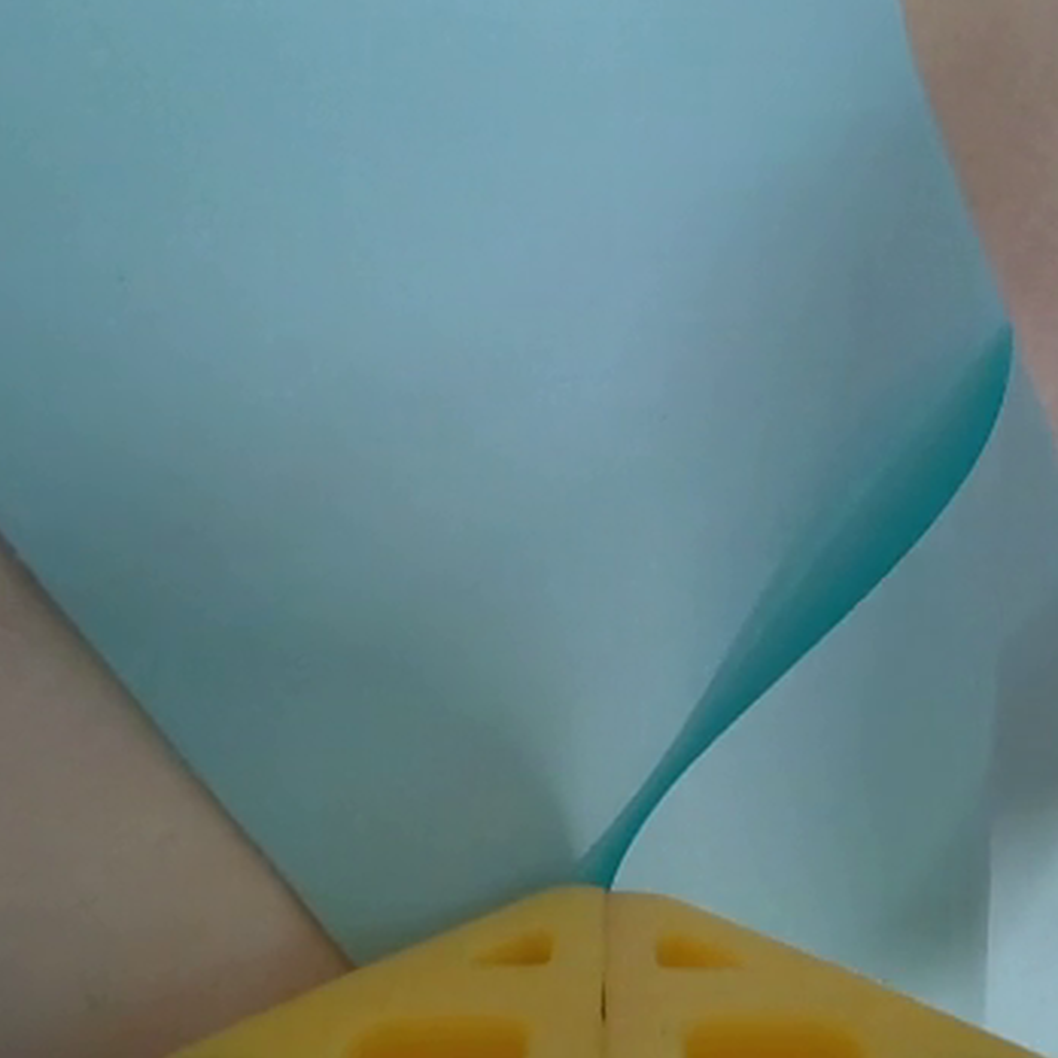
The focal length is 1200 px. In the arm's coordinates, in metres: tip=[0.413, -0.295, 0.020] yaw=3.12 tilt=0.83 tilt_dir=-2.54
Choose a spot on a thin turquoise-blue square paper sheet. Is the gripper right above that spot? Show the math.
Thin turquoise-blue square paper sheet: pixel (338, 232)
Where the gripper would land: (577, 940)
Offset right in the image ≈ -0.022 m
Offset up in the image ≈ 0.054 m
Image right, in the arm's axes = (cos(yaw), sin(yaw)) = (cos(3.12), sin(3.12)) = (-1.000, 0.022)
Image up, in the arm's axes = (-sin(yaw), cos(yaw)) = (-0.022, -1.000)
Move = offset right * image right + offset up * image up = -0.022 * (-1.000, 0.022) + 0.054 * (-0.022, -1.000) = (0.021, -0.054) m
New position = tip + move = (0.413, -0.295) + (0.021, -0.054) = (0.434, -0.349) m
Distance to move = sqrt(0.021^2 + (-0.054)^2) = 0.058 m
Lined up (within 0.02 m)? 0.058 >= 0.02, so no
